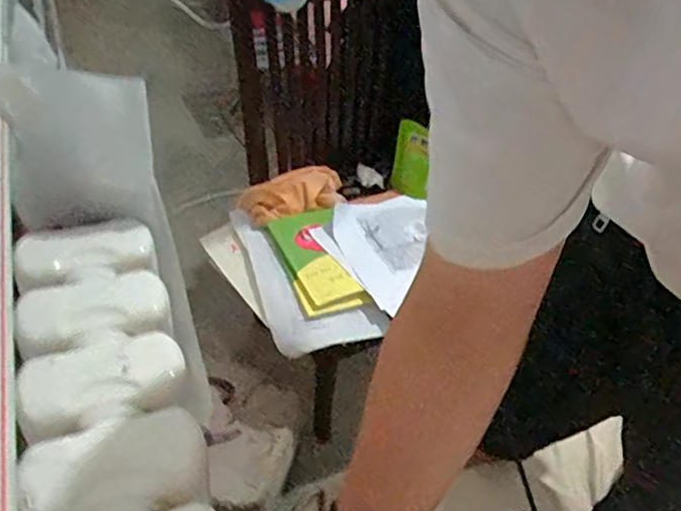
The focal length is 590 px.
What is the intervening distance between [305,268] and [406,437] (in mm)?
667

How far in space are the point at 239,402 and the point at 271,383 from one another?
78 millimetres

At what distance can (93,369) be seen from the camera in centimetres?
35.3

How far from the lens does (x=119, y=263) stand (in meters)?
0.44

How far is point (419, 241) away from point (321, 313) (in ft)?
0.83

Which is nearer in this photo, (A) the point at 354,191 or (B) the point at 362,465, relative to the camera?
(B) the point at 362,465

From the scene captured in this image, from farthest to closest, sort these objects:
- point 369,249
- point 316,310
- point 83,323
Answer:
1. point 369,249
2. point 316,310
3. point 83,323

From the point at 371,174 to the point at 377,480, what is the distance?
36.51 inches

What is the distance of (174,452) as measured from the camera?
0.33 m

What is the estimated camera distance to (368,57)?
1222 mm

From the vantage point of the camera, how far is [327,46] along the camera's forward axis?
115.5cm

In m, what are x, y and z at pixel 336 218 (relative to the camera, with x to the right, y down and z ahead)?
(-0.007, -0.072, 1.162)

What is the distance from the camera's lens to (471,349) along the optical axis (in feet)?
1.35

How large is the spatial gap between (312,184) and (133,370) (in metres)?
0.89

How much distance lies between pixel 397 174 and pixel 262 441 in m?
0.61

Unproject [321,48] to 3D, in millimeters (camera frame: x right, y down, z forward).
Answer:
(-36, -404, 1145)

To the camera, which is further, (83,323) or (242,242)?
(242,242)

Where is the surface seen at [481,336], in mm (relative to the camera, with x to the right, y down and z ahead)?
(98, 56, 411)

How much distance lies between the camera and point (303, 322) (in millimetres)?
1013

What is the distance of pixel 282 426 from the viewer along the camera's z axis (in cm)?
114.8

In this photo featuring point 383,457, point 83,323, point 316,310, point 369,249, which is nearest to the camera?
point 83,323

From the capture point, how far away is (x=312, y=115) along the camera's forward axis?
1230 mm
